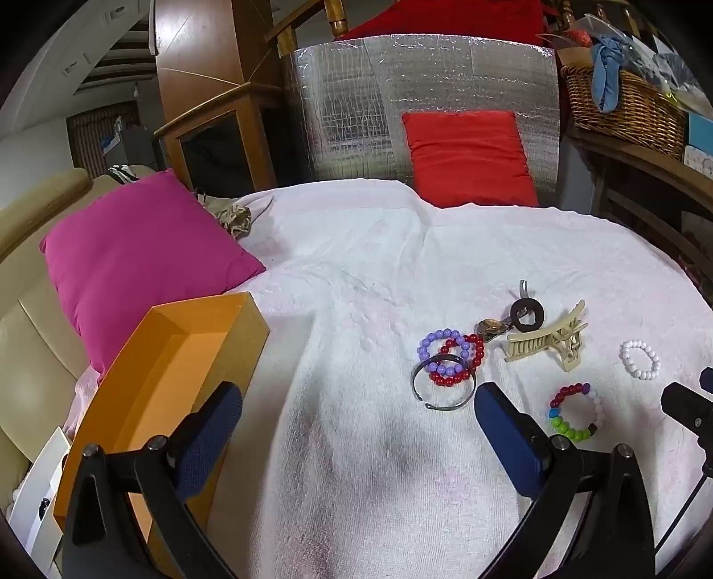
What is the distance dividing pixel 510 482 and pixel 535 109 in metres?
1.078

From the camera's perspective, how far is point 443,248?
1.452 feet

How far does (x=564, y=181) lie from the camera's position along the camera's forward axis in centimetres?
77.5

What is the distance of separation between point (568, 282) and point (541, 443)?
35.7 centimetres

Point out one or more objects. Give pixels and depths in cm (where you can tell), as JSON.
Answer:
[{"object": "red bead bracelet", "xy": [479, 355]}, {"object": "pink cushion", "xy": [134, 250], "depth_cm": 33.1}, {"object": "purple bead bracelet", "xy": [439, 352]}, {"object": "gold-coloured watch", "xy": [490, 328], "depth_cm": 26.4}, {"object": "silver bangle", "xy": [441, 385]}, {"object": "orange box", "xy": [178, 356], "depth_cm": 31.7}]

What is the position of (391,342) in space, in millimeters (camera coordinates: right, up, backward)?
(37, -39, -292)

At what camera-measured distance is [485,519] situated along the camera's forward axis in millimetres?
133

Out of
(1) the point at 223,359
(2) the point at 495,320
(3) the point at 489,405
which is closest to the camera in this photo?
(3) the point at 489,405

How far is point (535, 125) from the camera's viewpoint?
65.8 cm

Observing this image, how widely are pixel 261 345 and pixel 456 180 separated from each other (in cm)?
68.5

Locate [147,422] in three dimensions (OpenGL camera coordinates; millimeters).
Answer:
(-250, -139, -236)

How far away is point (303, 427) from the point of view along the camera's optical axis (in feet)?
0.719

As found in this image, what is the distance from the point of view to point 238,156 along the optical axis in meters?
0.744

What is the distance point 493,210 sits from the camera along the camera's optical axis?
56.4cm

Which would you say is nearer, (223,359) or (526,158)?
(223,359)

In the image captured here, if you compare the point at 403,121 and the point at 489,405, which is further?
the point at 403,121

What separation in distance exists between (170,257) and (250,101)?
23.21 inches

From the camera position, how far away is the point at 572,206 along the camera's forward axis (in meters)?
0.825
